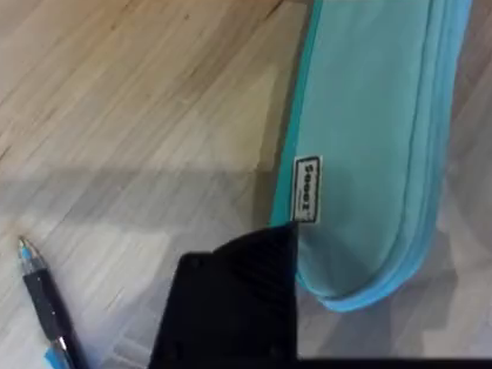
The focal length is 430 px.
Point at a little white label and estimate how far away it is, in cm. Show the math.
Pixel: (308, 165)
Edge pixels: (305, 222), (308, 157)
Span in pixels = √((308 − 305)² + (222 − 157)²) = 65 px
Actual span ≈ 3.5 cm
Distance = focal length × actual span ÷ span in pixels = 430 × 3.5 ÷ 65 = 23.2 cm
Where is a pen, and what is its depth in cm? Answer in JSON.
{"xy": [54, 320], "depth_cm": 20.7}
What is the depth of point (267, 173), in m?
0.251
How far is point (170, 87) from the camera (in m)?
0.238
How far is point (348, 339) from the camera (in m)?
0.259
